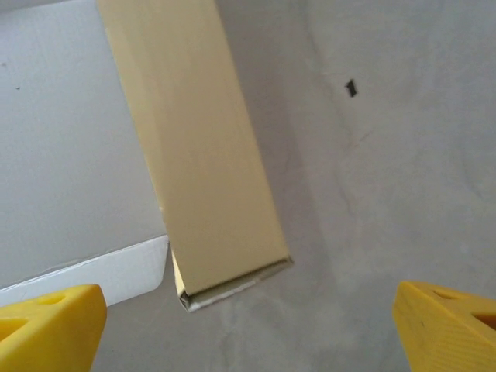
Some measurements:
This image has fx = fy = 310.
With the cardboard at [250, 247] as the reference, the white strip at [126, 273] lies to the left in the picture.
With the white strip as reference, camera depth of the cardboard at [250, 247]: closer.
